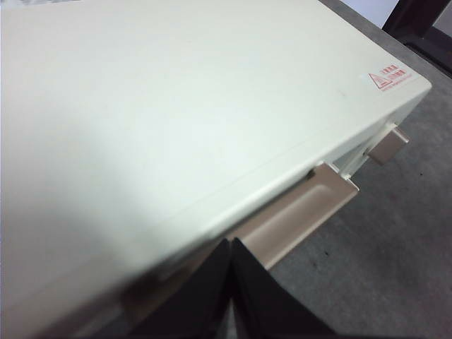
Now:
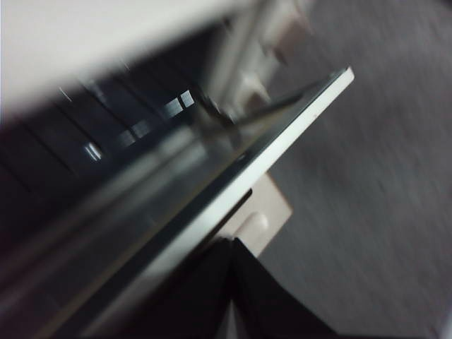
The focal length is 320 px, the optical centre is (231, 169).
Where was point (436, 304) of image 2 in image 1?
out of view
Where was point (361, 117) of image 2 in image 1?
[424, 222]
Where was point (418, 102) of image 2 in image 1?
out of view
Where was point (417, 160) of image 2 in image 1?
out of view
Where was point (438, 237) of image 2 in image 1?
out of view
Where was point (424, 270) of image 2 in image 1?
out of view
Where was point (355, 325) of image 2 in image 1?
out of view
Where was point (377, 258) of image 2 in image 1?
out of view
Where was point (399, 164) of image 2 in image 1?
out of view
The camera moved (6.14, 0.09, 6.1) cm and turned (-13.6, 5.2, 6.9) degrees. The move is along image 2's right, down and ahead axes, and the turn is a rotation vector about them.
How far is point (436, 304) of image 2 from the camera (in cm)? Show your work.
Same point in image 1: out of view, so can't triangulate
Depth by eye: about 32.4 cm
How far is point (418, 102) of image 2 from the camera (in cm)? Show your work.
Same point in image 1: out of view, so can't triangulate
Depth by eye: about 45.8 cm
